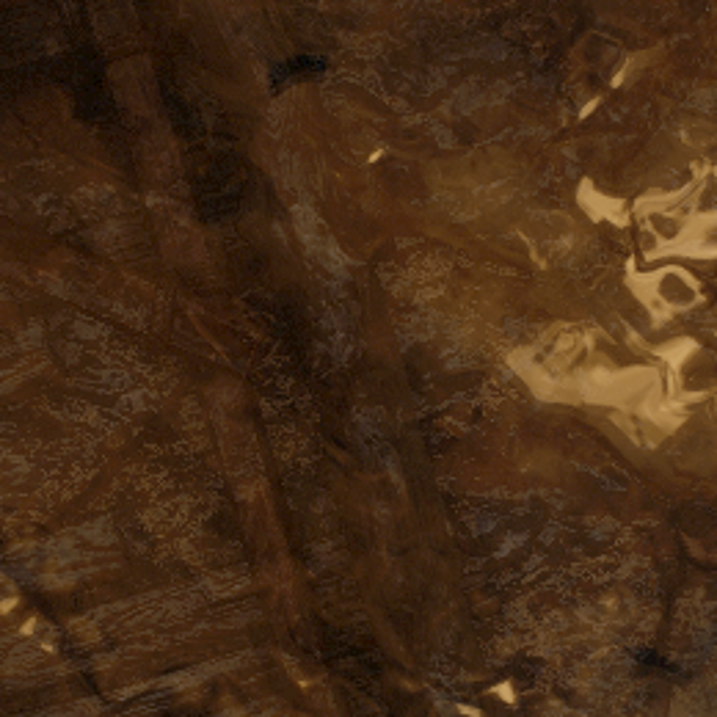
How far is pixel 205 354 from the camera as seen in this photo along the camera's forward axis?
2.70m

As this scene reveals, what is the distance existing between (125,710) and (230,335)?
1406 mm

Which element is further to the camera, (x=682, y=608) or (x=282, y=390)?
(x=682, y=608)

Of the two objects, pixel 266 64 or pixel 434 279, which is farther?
pixel 434 279

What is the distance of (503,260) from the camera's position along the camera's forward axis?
143 inches

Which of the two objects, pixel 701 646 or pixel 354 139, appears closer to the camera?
pixel 354 139

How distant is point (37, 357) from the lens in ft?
9.80

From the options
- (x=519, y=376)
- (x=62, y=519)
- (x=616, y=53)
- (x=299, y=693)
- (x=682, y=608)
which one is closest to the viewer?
(x=299, y=693)

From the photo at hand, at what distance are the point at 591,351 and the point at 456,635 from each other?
4.53 feet

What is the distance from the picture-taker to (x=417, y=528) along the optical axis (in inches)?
111

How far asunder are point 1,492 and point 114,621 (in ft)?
2.24

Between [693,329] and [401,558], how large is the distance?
5.07 ft

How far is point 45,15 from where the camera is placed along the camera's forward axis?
9.38ft

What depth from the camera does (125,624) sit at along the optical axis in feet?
9.82

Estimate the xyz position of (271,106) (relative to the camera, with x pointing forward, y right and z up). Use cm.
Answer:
(286, -29, 80)

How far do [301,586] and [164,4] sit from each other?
83.2 inches

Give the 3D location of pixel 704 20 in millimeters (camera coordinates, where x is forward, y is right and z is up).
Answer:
(3323, 1186, 1173)

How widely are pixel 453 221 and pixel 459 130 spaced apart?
36 centimetres

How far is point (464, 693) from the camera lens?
2.83 m

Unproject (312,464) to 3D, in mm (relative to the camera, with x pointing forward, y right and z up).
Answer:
(3609, -203, -444)

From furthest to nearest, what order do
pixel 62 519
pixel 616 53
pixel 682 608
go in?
1. pixel 682 608
2. pixel 616 53
3. pixel 62 519

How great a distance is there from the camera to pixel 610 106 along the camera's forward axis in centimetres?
350

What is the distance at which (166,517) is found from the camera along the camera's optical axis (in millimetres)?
3398
